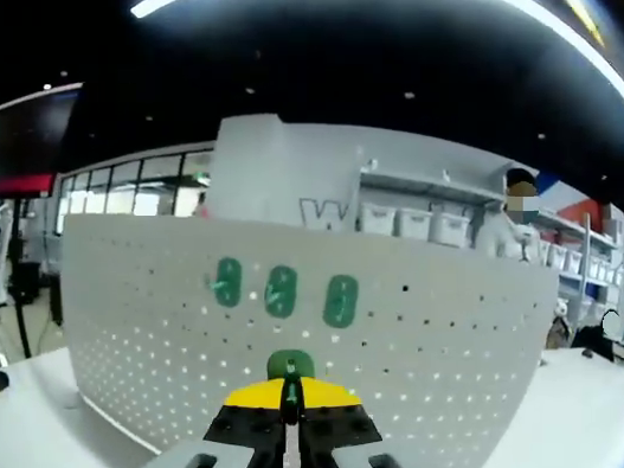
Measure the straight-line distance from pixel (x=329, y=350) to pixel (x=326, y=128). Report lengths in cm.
284
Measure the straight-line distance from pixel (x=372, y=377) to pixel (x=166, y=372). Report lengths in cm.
23
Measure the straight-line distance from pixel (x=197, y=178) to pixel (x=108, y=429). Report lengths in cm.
376
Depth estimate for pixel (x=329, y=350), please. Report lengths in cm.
20
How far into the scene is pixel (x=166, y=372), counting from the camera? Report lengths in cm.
22
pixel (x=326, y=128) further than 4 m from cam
Nope
